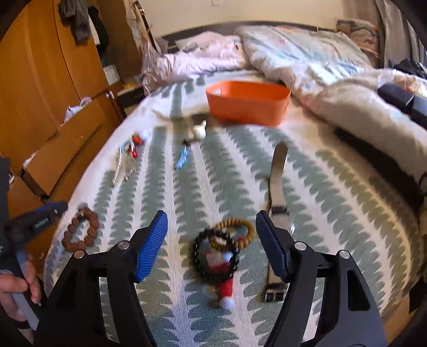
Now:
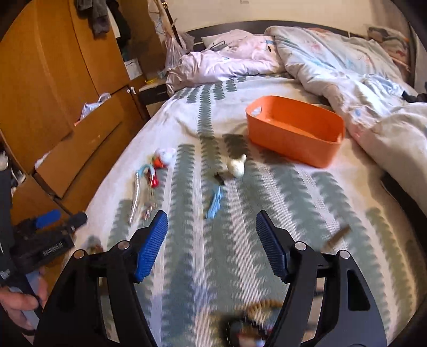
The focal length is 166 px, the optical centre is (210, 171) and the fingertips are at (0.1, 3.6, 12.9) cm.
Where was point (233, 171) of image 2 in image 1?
[196, 134]
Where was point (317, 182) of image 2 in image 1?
[266, 134]
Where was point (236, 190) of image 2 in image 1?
[199, 147]
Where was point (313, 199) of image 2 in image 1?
[263, 145]
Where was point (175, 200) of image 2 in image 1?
[151, 163]
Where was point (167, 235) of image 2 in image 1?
[144, 187]
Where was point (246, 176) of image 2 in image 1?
[208, 138]
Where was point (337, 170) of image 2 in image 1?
[287, 127]
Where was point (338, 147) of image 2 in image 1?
[284, 108]
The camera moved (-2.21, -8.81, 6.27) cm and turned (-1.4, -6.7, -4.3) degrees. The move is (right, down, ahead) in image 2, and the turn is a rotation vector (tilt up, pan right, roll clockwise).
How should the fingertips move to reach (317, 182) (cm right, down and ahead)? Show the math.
Match in image 1: (266, 134)
Lens distortion: too large to triangulate
Depth ≈ 22.5 cm
Right of the camera ≈ 17.0 cm
Down from the camera ≈ 1.9 cm
From the fingertips = (right, down, depth) − fingertips = (17.0, 1.9, 22.5) − (0.1, 3.6, 12.9) = (16.9, -1.7, 9.6) cm
Would closing now pinch that exact spot? no
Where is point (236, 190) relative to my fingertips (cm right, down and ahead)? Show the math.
Match in image 1: (199, 147)
Lens distortion: small
With the camera's turn undone = (199, 147) rotated by (1.4, 6.7, 4.3) degrees = (220, 143)
Shift in y = 143 − 190 = -47 px
Pixels from centre = 143 − 171 = -28 px
Depth = (focal length × move down − pixels from centre × move ahead) / shift = (166 × (-8.81) − (-28) × 6.27) / (-47) = (-1462.46 − (-175.56)) / (-47) = -1286.9 / (-47) = 27.4 cm
Right of the camera = (x − centre x) × depth / focal length = (236 − 210) × 27.4 / 166 = 4.3 cm
Down from the camera = (y − centre y) × depth / focal length = (190 − 171) × 27.4 / 166 = 3.1 cm
From the fingertips = (right, down, depth) − fingertips = (4.3, 3.1, 27.4) − (0.1, 3.6, 12.9) = (4.2, -0.5, 14.5) cm
Would closing now pinch that exact spot? no
